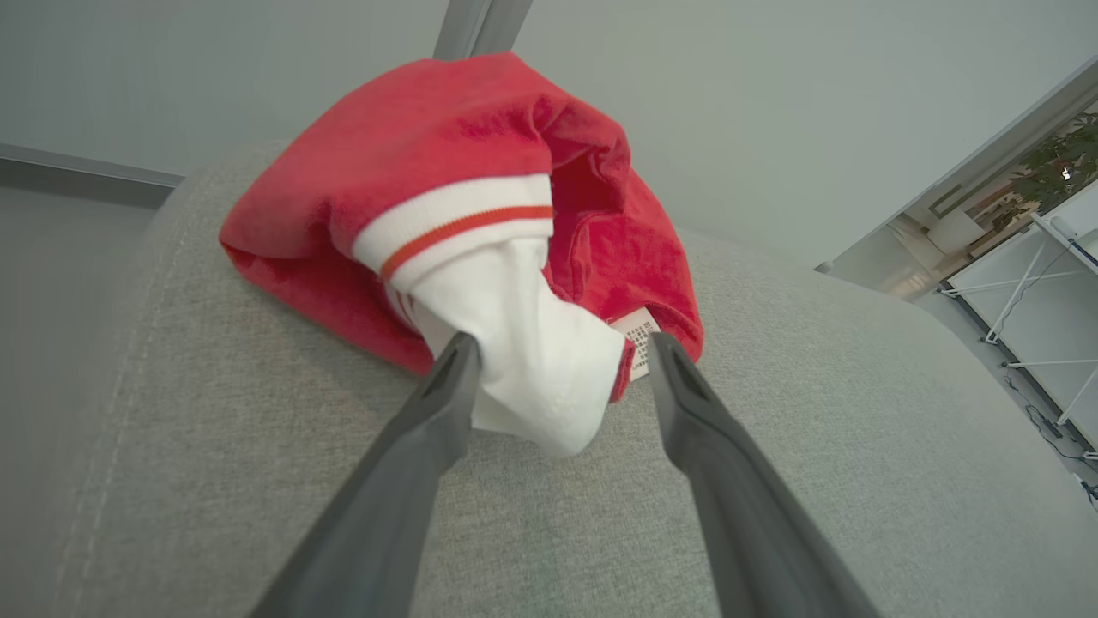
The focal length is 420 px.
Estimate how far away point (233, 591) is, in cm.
11.0
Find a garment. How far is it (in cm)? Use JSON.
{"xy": [451, 213], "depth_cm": 10.3}
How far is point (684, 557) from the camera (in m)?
0.16
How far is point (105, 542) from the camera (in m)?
0.11
